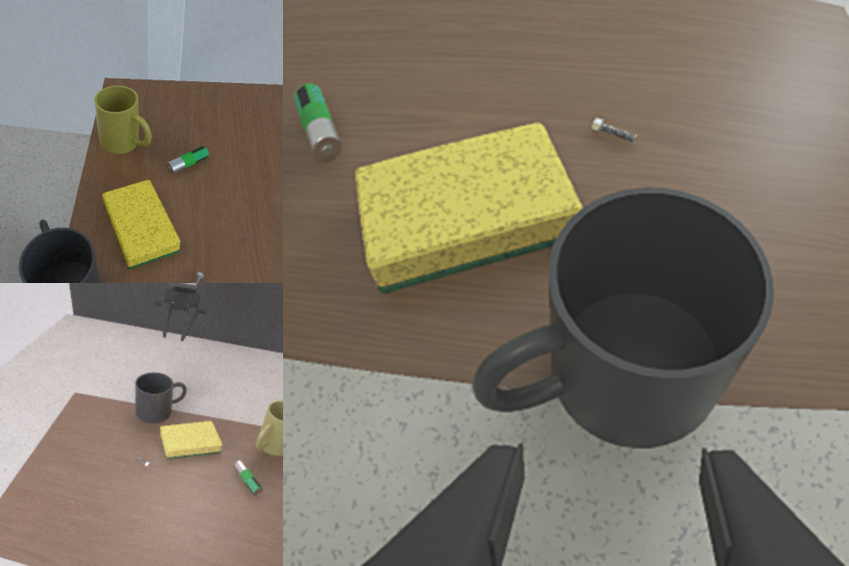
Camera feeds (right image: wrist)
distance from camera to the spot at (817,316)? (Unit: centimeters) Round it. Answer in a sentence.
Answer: In this image, the depth of the spot at (817,316) is roughly 29 cm.
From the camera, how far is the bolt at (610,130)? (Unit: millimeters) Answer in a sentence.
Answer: The camera is separated from the bolt at (610,130) by 358 mm.
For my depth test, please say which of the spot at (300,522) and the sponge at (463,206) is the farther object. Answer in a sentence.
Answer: Comparing the spot at (300,522) with the sponge at (463,206), the object at greater depth is the sponge at (463,206).
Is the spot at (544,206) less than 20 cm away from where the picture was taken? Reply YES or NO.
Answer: NO
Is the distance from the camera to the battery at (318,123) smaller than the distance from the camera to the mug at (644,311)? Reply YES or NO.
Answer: NO
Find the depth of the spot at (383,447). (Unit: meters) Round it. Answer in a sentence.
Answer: The spot at (383,447) has a depth from the camera of 0.25 m.
